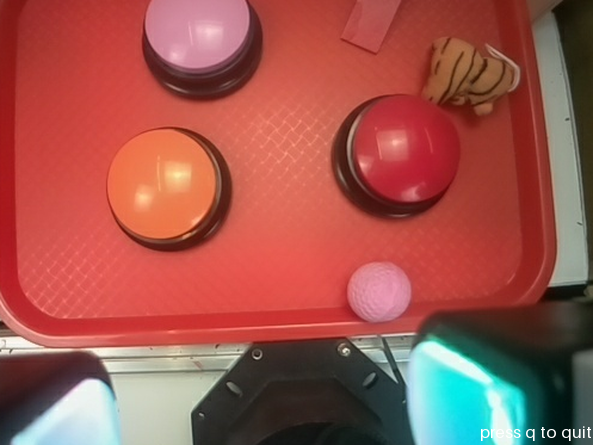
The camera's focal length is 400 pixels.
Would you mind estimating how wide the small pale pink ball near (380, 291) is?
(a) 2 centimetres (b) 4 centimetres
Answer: (b)
